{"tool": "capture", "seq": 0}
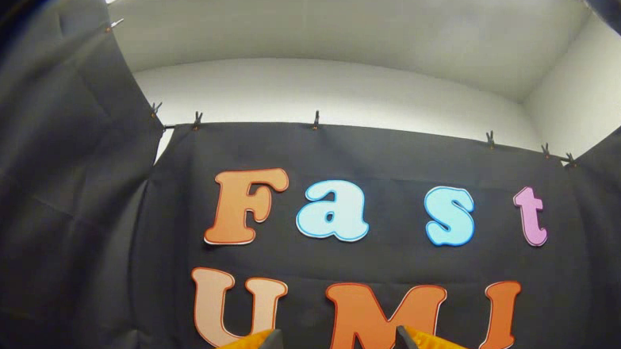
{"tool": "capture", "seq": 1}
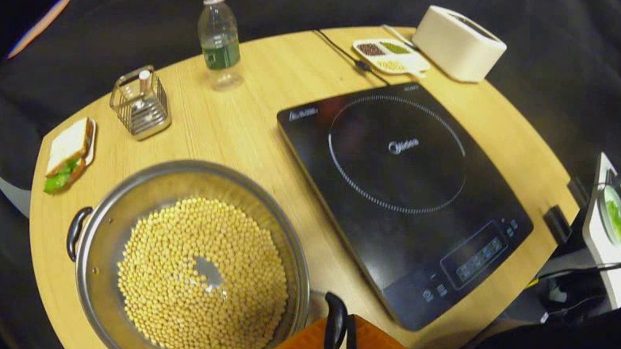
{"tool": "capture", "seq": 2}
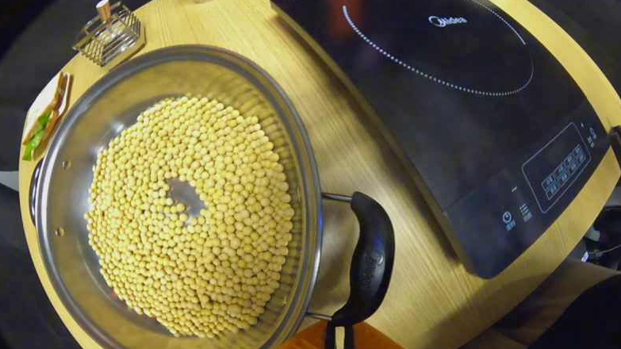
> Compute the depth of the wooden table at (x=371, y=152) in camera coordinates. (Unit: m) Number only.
0.184
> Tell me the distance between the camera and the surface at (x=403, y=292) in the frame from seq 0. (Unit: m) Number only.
0.567
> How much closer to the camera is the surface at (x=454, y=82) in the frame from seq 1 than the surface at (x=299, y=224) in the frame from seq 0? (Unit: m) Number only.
0.244
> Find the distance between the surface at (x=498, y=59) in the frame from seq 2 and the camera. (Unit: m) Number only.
0.149
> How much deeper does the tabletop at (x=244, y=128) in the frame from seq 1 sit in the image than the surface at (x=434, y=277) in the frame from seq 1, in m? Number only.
0.148
